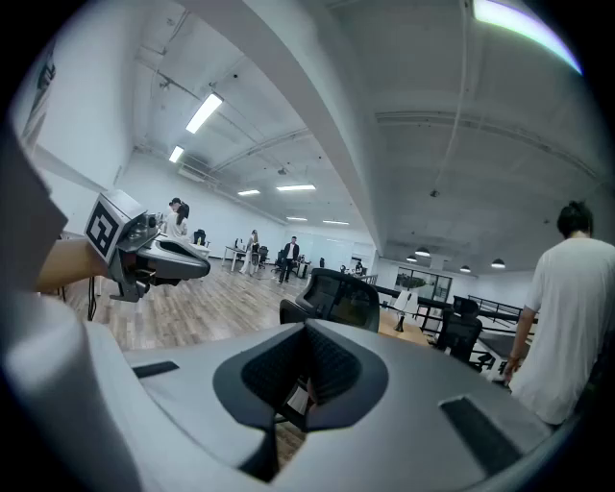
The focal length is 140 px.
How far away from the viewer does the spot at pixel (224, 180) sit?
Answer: 5.31 m
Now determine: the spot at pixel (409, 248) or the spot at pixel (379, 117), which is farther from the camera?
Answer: the spot at pixel (409, 248)
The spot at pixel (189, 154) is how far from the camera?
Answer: 3.59 m
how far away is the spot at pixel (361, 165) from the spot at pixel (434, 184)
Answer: 2.76 m
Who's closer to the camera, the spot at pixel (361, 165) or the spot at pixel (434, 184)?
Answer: the spot at pixel (361, 165)
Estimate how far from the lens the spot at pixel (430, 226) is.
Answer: 4.57 m
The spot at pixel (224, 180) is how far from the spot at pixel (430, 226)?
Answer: 8.51 m
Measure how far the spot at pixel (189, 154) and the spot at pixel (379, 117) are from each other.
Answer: 5.52 m
